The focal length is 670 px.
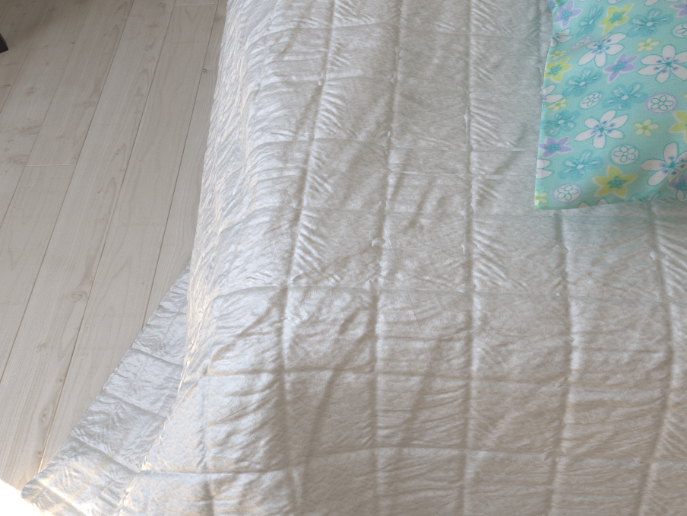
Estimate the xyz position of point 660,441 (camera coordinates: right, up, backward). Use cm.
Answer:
(27, -16, -60)

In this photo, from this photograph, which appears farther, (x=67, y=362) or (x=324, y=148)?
(x=67, y=362)

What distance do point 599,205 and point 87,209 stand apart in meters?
1.02

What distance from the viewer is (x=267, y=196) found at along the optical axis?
2.17 feet

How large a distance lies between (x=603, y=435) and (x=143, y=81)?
124cm

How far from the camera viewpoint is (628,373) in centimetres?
57

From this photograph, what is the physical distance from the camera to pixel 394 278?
0.60m

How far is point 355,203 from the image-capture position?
646 mm

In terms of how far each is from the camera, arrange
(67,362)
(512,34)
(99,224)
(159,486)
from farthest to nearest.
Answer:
(99,224), (67,362), (512,34), (159,486)

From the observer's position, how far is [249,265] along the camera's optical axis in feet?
2.10

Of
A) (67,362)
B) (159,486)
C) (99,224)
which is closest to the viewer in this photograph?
(159,486)

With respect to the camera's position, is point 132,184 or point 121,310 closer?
point 121,310

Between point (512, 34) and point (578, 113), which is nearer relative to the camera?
point (578, 113)

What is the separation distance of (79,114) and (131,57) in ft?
0.63

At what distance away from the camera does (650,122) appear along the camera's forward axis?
1.77 ft

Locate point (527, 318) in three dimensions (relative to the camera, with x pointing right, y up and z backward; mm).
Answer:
(156, -50, -575)

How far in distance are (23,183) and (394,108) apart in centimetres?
98

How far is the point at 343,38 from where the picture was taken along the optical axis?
29.1 inches

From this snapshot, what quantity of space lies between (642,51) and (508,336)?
271 mm

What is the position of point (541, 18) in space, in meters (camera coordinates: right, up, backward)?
(0.23, 0.28, -0.75)

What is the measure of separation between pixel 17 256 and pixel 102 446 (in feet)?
1.45

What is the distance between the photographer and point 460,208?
0.63m

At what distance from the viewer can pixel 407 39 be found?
734mm
